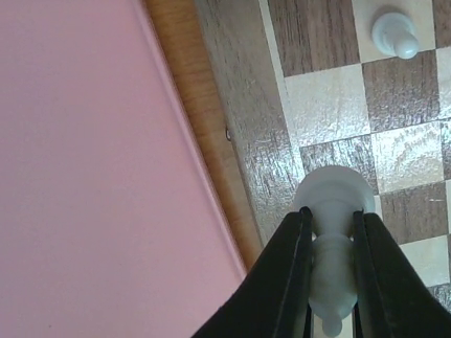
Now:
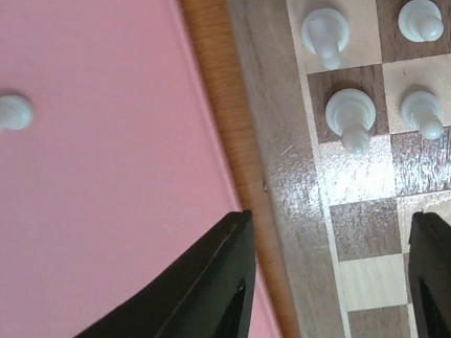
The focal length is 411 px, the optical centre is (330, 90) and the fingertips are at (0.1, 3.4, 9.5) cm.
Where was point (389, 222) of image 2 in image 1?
[364, 162]
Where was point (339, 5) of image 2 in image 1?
out of view
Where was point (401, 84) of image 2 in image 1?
[371, 5]
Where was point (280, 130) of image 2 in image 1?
[240, 63]
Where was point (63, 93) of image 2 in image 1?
out of view
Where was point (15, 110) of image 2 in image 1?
out of view
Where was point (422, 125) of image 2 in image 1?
[396, 43]
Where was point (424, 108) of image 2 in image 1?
[397, 28]
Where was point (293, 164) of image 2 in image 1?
[257, 103]
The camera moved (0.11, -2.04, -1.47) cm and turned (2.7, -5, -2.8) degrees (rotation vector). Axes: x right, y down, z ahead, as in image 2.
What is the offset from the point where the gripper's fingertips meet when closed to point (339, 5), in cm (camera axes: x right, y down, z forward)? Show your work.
In image 1: out of view, so can't triangulate
Depth by eye ≈ 15.4 cm
Right of the camera = (x - centre x) · depth / focal length = (339 - 330) · 15.4 / 411 = 0.3 cm
Down from the camera = (y - centre y) · depth / focal length = (5 - 90) · 15.4 / 411 = -3.2 cm
From the fingertips = (right, down, depth) - fingertips = (0.3, -3.2, 15.4) - (0.1, 3.4, 9.5) = (0.2, -6.6, 5.9) cm
Would the fingertips close on that exact spot? no
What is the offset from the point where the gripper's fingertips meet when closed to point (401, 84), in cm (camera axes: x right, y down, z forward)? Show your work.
In image 1: (371, 5)
Lens distortion: small
With the camera's turn undone = (371, 5) rotated by (-2.7, 5, 2.8) degrees = (411, 27)
Parallax in y = 27 - 84 = -57 px
Pixels from centre = 27 - 90 = -63 px
Depth = (focal length · move down - pixels from centre · move ahead) / parallax = (411 · (-2.04) - (-63) · (-1.47)) / (-57) = (-838.44 - 92.61) / (-57) = -931.05 / (-57) = 16.3 cm
Right of the camera = (x - centre x) · depth / focal length = (401 - 330) · 16.3 / 411 = 2.8 cm
Down from the camera = (y - centre y) · depth / focal length = (84 - 90) · 16.3 / 411 = -0.2 cm
From the fingertips = (right, down, depth) - fingertips = (2.8, -0.2, 16.3) - (0.1, 3.4, 9.5) = (2.7, -3.6, 6.8) cm
Would the fingertips close on that exact spot? no
